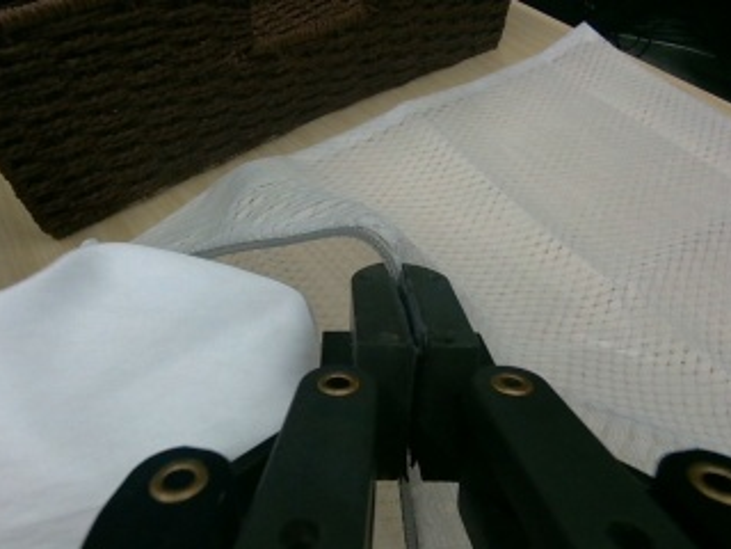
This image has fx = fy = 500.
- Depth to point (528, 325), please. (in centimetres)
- ~25.4cm
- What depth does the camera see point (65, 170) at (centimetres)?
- ~26.5cm
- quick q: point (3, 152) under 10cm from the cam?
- No
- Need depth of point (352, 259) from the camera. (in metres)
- ~0.280m
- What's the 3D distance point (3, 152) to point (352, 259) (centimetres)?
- ~18.5cm
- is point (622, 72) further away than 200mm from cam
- Yes
